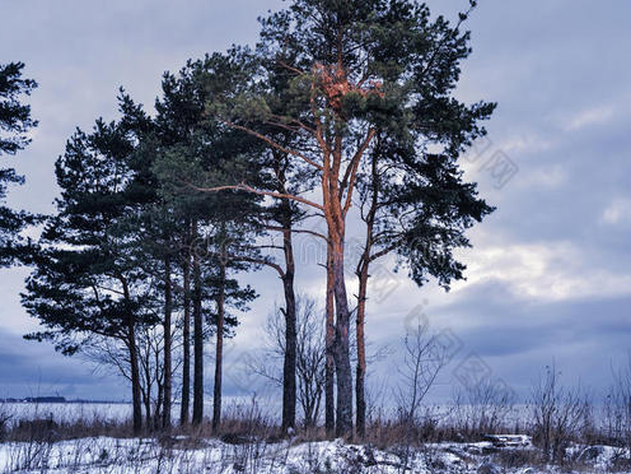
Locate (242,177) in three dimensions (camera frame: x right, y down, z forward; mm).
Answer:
(-1969, -1599, 15776)

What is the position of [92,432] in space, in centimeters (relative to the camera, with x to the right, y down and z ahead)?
(-605, 530, 1604)

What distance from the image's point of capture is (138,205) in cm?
2269

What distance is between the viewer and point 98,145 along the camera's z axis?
74.7ft

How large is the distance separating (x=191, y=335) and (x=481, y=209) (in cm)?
1160

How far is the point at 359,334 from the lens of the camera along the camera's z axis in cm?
1728

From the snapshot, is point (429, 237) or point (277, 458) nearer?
point (277, 458)

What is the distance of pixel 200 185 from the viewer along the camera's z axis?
15.3 metres

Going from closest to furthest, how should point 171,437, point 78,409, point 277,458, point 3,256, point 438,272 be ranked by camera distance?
point 277,458, point 171,437, point 78,409, point 438,272, point 3,256

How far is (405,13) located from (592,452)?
11.7 m

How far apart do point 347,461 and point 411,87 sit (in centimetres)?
855

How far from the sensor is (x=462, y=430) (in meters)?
14.9

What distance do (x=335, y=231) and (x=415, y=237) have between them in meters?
2.79

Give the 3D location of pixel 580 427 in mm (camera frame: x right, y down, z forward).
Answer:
(5625, 4033, 12120)

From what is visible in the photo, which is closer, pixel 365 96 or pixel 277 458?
pixel 277 458

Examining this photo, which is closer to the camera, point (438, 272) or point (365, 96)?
point (365, 96)

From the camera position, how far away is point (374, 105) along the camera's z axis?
13.5m

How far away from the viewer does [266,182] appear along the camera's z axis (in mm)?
17539

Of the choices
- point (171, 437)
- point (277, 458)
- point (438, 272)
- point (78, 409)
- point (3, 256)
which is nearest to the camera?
point (277, 458)

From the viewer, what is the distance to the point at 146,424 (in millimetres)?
19620

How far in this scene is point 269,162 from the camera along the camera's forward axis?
1841 centimetres

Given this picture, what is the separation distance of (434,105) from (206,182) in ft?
20.7

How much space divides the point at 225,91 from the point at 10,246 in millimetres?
10648
